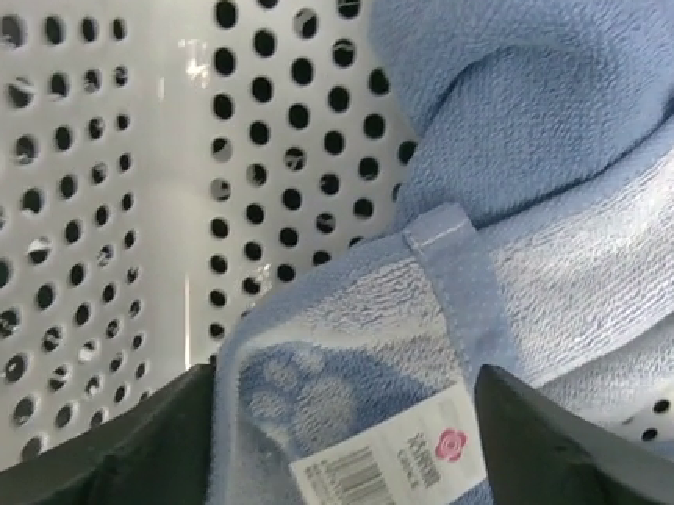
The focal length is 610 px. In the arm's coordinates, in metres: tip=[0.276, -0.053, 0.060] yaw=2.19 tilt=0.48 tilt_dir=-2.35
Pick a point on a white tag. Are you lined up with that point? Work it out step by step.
White tag: pixel (387, 468)
Going straight down, the gripper lands at: (351, 354)
Gap right in the picture ≈ 0.010 m
Gap up in the picture ≈ -0.028 m
Picture right, in the arm's axes = (cos(yaw), sin(yaw)) = (cos(2.19), sin(2.19)) = (-0.580, 0.814)
Picture up, in the arm's axes = (-sin(yaw), cos(yaw)) = (-0.814, -0.580)
Move = gap right × picture right + gap up × picture up = 0.010 × (-0.580, 0.814) + (-0.028) × (-0.814, -0.580) = (0.017, 0.024) m
Goal = tip + move = (0.276, -0.053) + (0.017, 0.024) = (0.293, -0.029) m
Distance to move = √(0.017² + 0.024²) = 0.029 m
Lined up (within 0.02 m)? 0.029 ≥ 0.02, so no
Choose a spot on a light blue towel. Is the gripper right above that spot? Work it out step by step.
Light blue towel: pixel (598, 124)
Going straight down, the gripper lands at: (351, 354)
Gap right in the picture ≈ 0.061 m
Gap up in the picture ≈ 0.057 m
Picture right, in the arm's axes = (cos(yaw), sin(yaw)) = (cos(2.19), sin(2.19)) = (-0.580, 0.814)
Picture up, in the arm's axes = (-sin(yaw), cos(yaw)) = (-0.814, -0.580)
Move = gap right × picture right + gap up × picture up = 0.061 × (-0.580, 0.814) + 0.057 × (-0.814, -0.580) = (-0.082, 0.017) m
Goal = tip + move = (0.276, -0.053) + (-0.082, 0.017) = (0.194, -0.036) m
Distance to move = √((-0.082)² + 0.017²) = 0.084 m
Lined up (within 0.02 m)? 0.084 ≥ 0.02, so no
